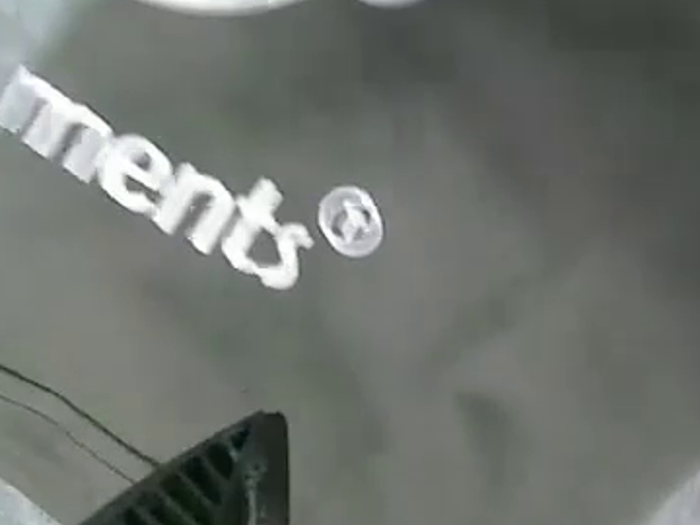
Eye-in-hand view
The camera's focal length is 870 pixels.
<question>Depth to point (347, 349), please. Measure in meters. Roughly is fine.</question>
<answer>Roughly 0.18 meters.</answer>
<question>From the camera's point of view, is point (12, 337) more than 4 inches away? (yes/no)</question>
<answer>Yes.</answer>
